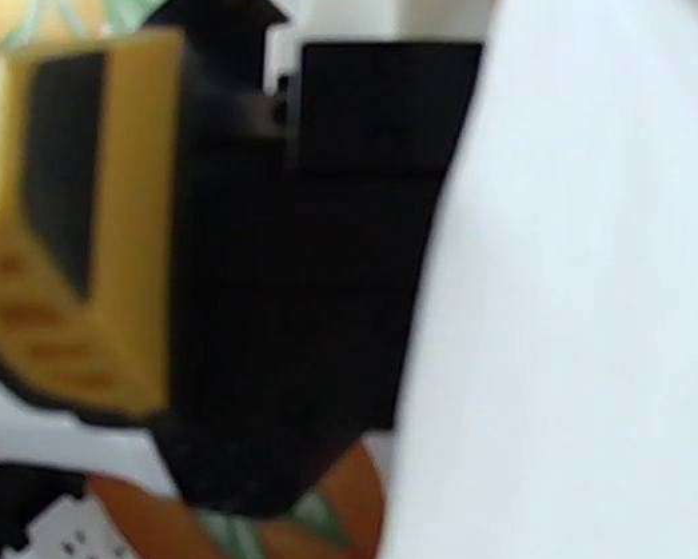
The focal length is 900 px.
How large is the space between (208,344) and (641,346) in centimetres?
10.9

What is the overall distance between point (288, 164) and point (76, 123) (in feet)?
0.209

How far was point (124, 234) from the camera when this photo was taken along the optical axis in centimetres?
11.1

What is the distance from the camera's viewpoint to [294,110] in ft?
0.498

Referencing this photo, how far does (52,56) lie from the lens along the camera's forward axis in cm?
8.4

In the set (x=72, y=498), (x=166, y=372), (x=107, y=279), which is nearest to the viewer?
(x=107, y=279)

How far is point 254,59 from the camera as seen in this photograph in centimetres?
22.7

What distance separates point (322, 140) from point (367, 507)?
0.636 meters

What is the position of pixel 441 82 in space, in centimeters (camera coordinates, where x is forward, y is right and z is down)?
(14.9, 1.5, -3.4)

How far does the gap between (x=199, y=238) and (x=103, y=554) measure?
344 millimetres

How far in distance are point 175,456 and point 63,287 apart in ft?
0.677

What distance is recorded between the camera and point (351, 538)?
29.75 inches

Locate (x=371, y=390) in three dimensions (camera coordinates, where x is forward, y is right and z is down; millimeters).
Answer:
(148, 4, 18)

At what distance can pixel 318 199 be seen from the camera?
151mm

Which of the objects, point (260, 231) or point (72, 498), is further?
point (72, 498)

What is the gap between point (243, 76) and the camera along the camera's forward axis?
223 millimetres

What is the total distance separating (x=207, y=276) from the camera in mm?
151

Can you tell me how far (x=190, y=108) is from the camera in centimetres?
14.5

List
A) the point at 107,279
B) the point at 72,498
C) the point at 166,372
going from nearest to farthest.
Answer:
1. the point at 107,279
2. the point at 166,372
3. the point at 72,498

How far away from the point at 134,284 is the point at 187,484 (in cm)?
19.2

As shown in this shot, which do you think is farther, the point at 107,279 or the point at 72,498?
the point at 72,498

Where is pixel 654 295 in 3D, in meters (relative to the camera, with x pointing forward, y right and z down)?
(0.048, 0.017, 0.001)
